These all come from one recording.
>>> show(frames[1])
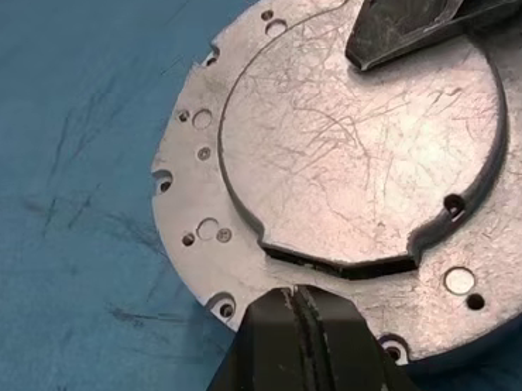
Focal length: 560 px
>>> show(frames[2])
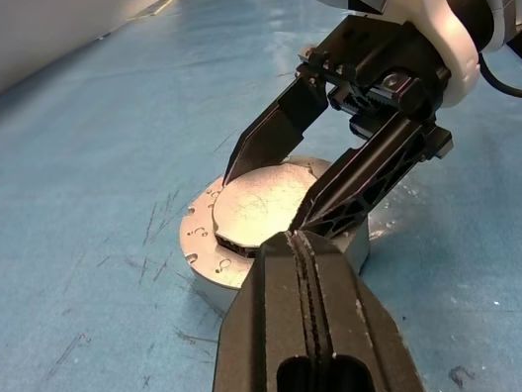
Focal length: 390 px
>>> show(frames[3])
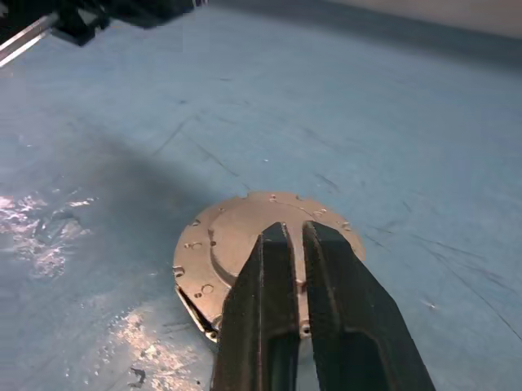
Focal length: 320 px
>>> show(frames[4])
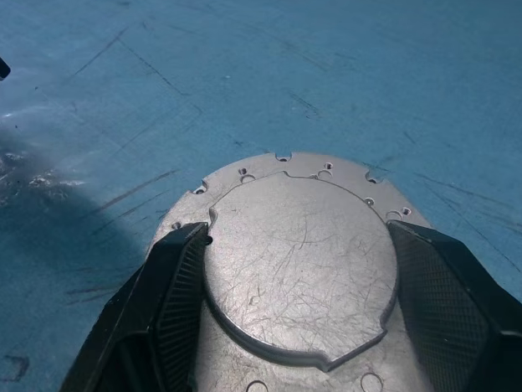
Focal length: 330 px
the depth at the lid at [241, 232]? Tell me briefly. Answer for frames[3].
Close to 16.2 cm.
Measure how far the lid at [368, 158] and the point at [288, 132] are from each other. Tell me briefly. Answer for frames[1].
It's about 2.0 cm.
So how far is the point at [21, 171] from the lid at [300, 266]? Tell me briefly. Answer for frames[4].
Approximately 15.7 cm.
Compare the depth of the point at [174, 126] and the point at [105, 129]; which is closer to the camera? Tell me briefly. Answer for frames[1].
Closer: the point at [174, 126]
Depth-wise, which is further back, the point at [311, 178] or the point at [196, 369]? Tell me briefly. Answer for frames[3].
The point at [311, 178] is more distant.
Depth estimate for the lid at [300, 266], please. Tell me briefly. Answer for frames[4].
9.4 cm from the camera.
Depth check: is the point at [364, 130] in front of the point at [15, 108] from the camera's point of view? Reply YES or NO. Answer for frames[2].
YES
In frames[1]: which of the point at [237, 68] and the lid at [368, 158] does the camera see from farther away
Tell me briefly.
Looks like the point at [237, 68].
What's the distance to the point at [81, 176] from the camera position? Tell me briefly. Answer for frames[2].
Approximately 32.3 cm.
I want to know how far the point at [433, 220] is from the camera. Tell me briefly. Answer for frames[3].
Somewhere near 22.6 cm.
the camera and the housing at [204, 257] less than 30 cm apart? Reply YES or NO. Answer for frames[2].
YES
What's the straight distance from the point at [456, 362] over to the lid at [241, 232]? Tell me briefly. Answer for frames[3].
Straight line: 13.1 cm.
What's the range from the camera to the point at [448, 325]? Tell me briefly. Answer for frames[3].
17.6 cm or so.
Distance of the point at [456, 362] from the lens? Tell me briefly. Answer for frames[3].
Roughly 16.3 cm.
